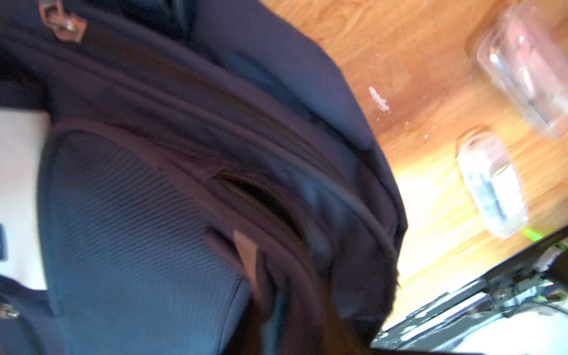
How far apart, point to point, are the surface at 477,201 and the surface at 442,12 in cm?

Approximately 20cm.

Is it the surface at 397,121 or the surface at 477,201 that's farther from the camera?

The surface at 477,201.

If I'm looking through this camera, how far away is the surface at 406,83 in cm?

Approximately 18cm.

